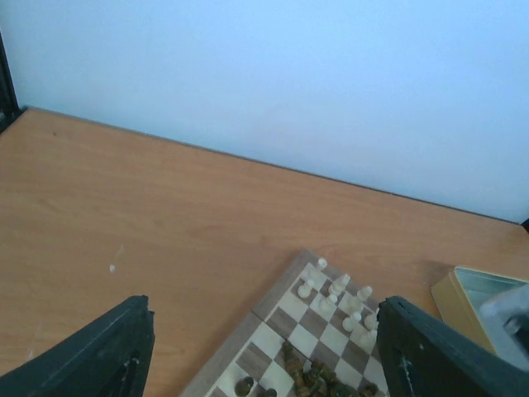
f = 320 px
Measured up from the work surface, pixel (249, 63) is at 6.8 inches.
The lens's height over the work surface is 14.6 inches.
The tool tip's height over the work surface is 11.3 inches.
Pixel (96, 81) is 2.7 inches above the work surface.
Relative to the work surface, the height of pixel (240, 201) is 0.0 inches.
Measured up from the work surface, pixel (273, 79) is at 6.3 inches.
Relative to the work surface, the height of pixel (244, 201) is 0.0 inches.
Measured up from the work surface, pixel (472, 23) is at 13.2 inches.
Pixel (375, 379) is 1.0 inches above the work surface.
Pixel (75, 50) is 4.5 inches above the work surface.
